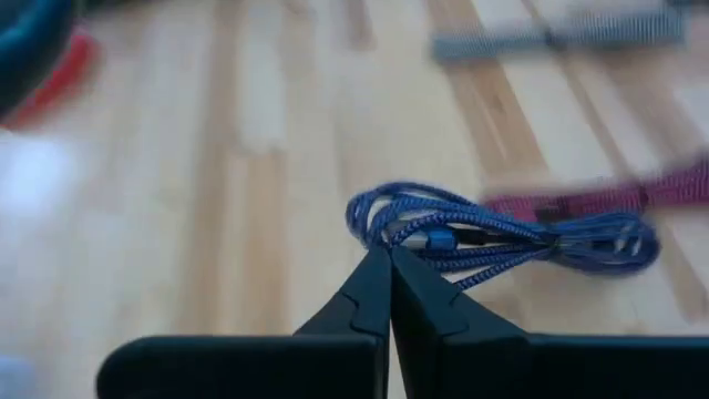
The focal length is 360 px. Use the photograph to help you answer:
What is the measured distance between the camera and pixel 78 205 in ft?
1.007

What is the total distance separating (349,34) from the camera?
1.052ft

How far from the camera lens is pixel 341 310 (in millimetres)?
66

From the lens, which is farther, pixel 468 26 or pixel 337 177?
pixel 468 26

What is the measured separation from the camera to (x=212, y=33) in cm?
37.5

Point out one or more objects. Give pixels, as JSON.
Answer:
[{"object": "blue cable", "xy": [504, 235]}]

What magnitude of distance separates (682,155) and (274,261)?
0.830 ft

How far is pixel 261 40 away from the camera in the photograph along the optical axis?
0.348 metres

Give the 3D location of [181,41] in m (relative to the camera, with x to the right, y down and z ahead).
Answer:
(-0.189, -0.173, 0.383)

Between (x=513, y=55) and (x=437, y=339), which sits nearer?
(x=437, y=339)

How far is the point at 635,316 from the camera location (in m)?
0.175

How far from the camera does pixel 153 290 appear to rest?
250 mm

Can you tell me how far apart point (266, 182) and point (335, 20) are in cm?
17.6

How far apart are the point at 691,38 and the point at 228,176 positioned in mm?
337

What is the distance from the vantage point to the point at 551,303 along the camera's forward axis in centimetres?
18.7

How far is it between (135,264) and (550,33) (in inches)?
13.79

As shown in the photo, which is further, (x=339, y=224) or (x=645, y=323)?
(x=339, y=224)

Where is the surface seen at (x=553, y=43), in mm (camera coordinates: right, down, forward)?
(145, -117, 262)
